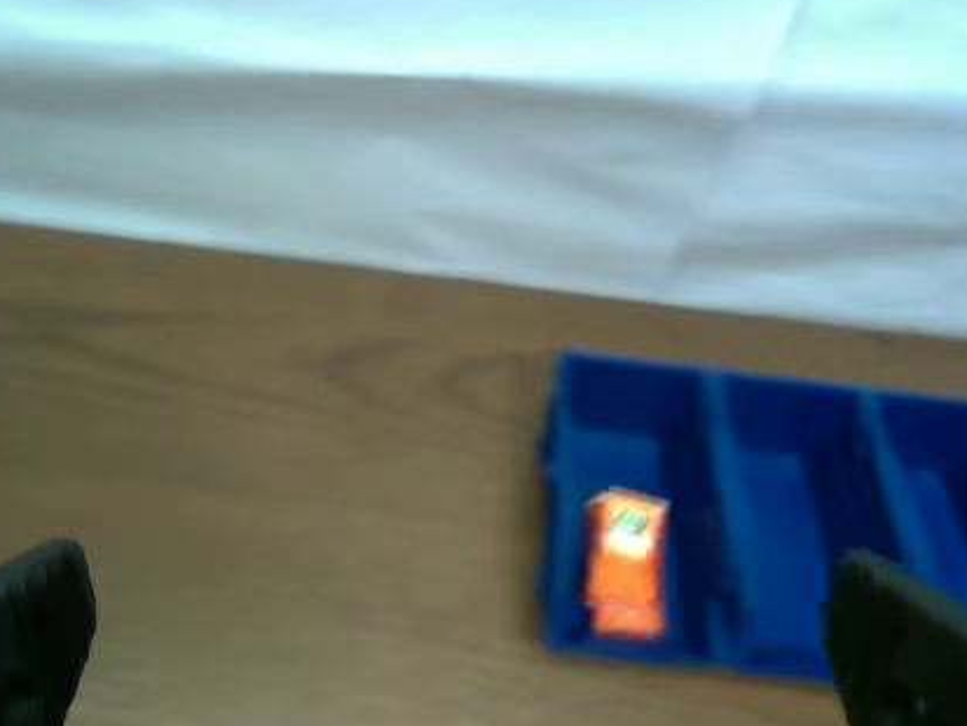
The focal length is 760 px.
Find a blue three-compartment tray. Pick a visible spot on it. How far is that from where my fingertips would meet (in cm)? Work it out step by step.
Where the fingertips would meet: at (444, 594), depth ≈ 9.6 cm
Blue three-compartment tray: at (804, 471), depth ≈ 52.2 cm
Ahead = object depth − fingertip depth = 52.2 − 9.6 = 42.6 cm
Right of the fingertips ≈ 24.9 cm
Down from the fingertips ≈ 7.3 cm
Distance = √(ahead² + right² + down²) = √(42.6² + 24.9² + 7.3²) = 49.9 cm
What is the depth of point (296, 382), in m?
0.54
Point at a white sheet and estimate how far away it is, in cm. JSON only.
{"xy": [820, 104], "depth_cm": 45.9}
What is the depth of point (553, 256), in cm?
58.7
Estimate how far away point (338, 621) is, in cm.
43.7
